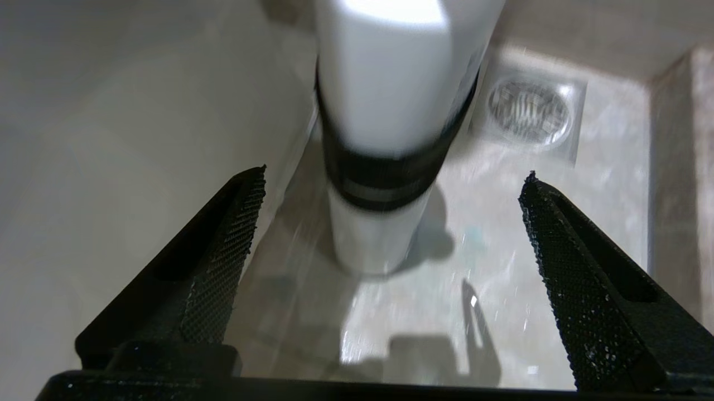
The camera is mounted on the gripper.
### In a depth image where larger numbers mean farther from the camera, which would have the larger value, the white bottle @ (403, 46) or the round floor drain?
The round floor drain

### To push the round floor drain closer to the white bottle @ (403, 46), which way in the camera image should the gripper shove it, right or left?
Left

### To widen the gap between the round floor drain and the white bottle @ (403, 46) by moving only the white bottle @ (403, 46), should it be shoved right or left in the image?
Left

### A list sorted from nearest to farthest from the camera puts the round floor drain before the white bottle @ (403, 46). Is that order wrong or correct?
Wrong

